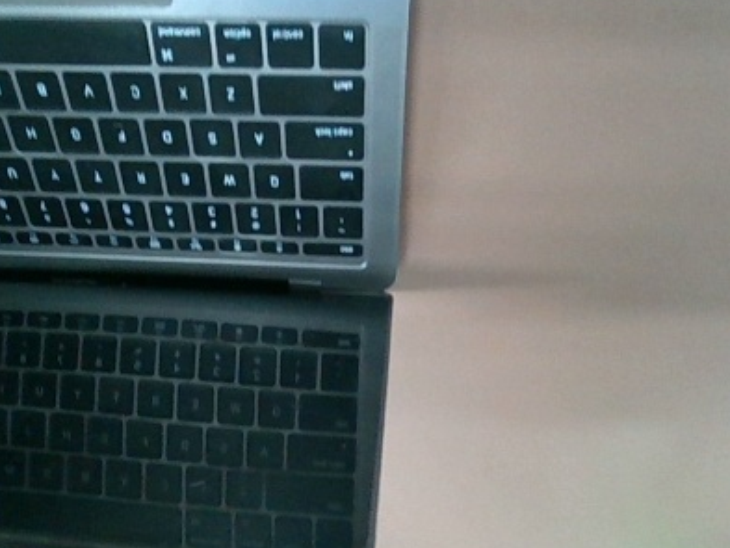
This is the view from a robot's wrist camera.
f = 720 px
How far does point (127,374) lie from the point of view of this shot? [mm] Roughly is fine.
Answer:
279
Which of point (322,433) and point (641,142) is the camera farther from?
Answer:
point (641,142)
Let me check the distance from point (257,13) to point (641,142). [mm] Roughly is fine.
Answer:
156
